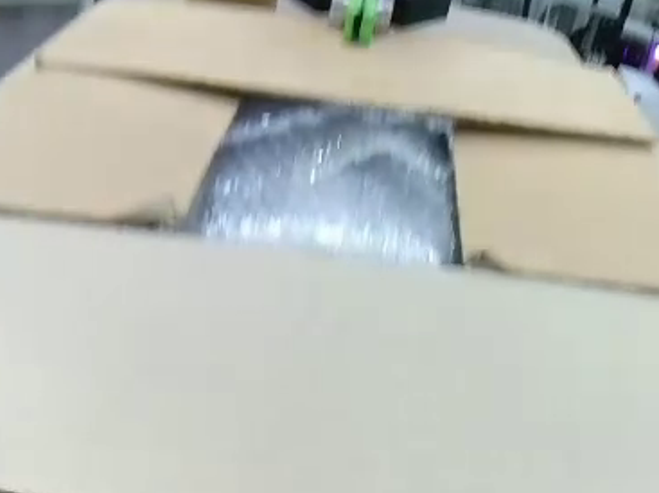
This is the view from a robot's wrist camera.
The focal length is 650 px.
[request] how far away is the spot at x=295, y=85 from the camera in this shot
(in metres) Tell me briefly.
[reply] Somewhere near 0.313 m.
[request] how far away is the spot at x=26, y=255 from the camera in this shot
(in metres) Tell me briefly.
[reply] Somewhere near 0.189 m.
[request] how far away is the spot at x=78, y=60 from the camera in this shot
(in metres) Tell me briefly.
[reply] Somewhere near 0.321 m.
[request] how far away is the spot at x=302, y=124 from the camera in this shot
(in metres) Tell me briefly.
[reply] Somewhere near 0.306 m.
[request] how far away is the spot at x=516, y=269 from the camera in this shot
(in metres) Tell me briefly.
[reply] Somewhere near 0.220 m.
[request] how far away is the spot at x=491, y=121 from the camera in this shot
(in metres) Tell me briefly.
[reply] Somewhere near 0.314 m.
